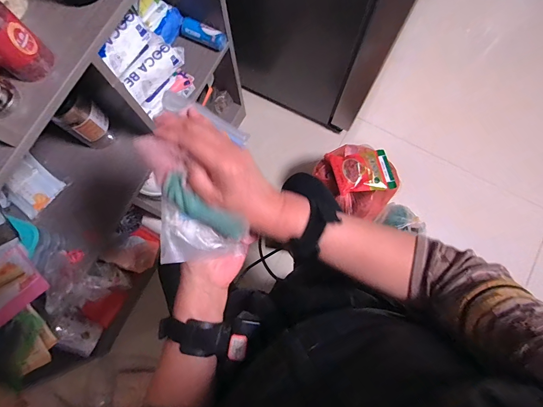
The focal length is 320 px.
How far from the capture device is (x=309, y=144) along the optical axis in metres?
1.282

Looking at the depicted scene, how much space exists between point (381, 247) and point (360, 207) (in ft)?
1.936

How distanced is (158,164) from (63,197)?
57.8cm

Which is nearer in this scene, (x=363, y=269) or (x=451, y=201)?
(x=363, y=269)

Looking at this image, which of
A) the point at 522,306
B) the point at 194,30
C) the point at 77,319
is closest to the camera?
the point at 522,306

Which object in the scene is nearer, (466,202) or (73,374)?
(73,374)

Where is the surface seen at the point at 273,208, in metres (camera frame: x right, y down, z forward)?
(0.002, 0.005, 0.326)

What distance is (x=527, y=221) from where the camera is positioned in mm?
1211

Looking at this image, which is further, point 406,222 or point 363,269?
point 406,222

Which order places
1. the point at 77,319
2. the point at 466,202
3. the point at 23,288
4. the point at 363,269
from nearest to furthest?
the point at 363,269 → the point at 23,288 → the point at 77,319 → the point at 466,202

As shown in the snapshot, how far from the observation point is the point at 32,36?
1.340 feet

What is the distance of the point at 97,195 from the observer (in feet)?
2.619

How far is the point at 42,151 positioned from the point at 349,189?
30.03 inches

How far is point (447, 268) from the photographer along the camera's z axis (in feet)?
1.065

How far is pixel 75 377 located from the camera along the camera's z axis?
1027 mm

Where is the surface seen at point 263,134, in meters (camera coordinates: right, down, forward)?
(-0.031, -0.275, 1.296)

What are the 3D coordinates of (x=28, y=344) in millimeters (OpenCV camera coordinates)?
(-484, 282, 657)

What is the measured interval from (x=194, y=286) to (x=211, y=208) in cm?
10.6

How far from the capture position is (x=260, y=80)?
1.192 m

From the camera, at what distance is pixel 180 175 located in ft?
1.006

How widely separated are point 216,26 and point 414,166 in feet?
3.156

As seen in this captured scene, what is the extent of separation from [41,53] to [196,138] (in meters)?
0.301

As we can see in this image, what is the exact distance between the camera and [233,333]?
371mm
